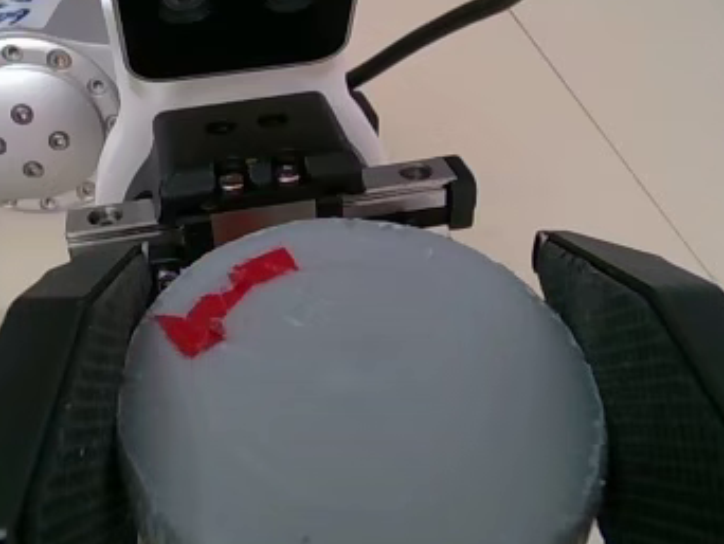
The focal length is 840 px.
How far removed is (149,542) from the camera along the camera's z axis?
76 mm

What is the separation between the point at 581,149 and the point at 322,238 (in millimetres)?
408

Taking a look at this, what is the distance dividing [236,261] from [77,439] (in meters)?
0.028

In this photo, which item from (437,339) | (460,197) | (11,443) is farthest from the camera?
(460,197)

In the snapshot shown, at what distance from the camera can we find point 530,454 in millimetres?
78

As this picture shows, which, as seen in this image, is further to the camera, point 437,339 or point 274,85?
point 274,85

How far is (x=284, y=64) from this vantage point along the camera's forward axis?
154 mm

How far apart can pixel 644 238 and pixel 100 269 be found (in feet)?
1.265

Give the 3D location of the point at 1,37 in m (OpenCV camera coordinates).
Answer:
(-0.092, -0.060, 0.203)

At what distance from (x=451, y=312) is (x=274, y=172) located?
0.217ft

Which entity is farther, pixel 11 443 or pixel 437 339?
pixel 437 339

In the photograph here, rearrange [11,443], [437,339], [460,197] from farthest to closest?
1. [460,197]
2. [437,339]
3. [11,443]

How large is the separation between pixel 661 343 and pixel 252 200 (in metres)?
0.082

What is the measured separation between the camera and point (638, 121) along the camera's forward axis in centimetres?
50.6

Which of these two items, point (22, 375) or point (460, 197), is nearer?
point (22, 375)

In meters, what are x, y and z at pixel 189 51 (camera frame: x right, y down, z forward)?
(-0.030, -0.039, 0.144)

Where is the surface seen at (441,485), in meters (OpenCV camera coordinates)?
(0.007, 0.018, 0.076)

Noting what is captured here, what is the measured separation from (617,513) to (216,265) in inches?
1.89

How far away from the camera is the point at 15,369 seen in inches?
2.74

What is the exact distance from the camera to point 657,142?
19.41 inches

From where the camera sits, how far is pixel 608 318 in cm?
8.9

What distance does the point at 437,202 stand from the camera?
0.514ft

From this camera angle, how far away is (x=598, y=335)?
0.300ft
